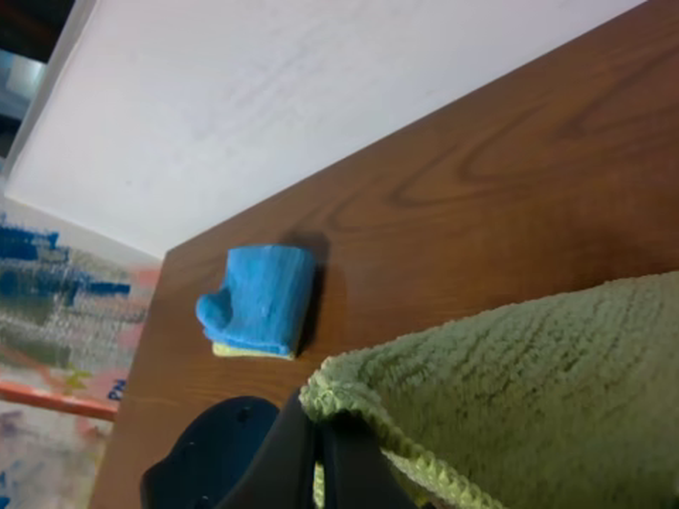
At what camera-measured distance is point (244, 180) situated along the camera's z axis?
32.58 inches

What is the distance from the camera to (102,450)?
1124mm

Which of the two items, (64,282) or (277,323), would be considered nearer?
(277,323)

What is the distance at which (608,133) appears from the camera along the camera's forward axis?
386 mm

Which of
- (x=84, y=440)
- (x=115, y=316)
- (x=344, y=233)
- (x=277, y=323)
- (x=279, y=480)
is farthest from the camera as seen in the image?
(x=115, y=316)

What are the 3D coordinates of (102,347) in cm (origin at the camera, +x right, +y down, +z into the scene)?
(-62.3, 24.3, 117.2)

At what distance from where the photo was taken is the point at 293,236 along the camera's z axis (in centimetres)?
69.4

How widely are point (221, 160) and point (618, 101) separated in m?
0.59

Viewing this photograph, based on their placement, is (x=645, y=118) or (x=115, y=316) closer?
(x=645, y=118)

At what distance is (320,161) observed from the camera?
0.73 m

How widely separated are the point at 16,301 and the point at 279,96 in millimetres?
886

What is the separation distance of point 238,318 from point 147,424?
1.278 ft

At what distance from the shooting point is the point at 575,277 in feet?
1.18

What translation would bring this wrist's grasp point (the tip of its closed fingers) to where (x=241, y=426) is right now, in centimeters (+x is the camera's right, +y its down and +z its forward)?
(-3.7, 3.8, 9.7)

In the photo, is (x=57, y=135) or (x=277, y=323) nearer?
(x=277, y=323)

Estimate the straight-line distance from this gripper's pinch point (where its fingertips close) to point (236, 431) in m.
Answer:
0.11

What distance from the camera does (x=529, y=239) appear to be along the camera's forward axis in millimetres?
401

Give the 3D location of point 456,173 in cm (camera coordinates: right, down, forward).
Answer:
(12.4, -8.7, 49.7)

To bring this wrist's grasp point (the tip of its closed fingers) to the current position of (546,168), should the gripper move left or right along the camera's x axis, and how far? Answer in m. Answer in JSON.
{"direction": "right", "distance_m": 0.189}

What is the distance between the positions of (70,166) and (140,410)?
1.721ft

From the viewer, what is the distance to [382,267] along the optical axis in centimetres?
52.4

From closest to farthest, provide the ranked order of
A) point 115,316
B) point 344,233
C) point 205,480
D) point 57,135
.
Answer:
point 205,480 < point 344,233 < point 57,135 < point 115,316

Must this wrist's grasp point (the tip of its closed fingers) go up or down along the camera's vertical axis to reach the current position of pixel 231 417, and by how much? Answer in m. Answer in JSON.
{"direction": "down", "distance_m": 0.036}

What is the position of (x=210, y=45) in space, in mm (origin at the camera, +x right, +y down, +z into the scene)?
(-166, -268, 577)

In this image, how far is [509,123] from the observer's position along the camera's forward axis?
0.47m

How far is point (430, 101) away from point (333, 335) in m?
0.31

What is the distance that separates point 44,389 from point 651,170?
1256 mm
